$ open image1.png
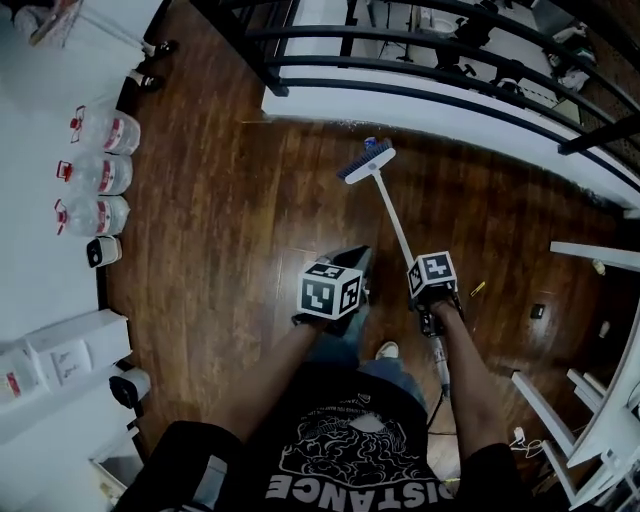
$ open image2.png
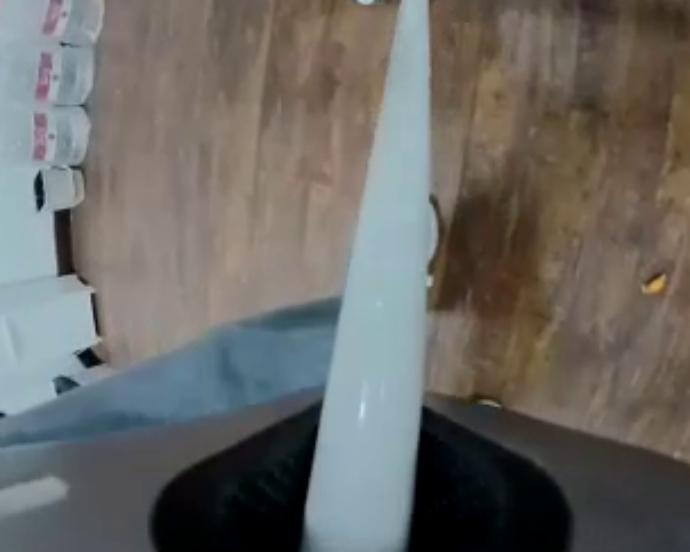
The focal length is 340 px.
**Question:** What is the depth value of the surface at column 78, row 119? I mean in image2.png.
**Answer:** 1249 millimetres

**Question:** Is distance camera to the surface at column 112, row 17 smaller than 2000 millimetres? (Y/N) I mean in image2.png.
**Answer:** Y

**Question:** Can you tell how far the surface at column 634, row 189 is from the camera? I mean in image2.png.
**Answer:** 437 millimetres

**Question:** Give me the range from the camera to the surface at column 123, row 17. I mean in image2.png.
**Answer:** 1016 millimetres

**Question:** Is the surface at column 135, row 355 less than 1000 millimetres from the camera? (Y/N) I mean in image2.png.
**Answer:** N

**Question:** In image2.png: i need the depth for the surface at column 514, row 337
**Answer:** 613 millimetres

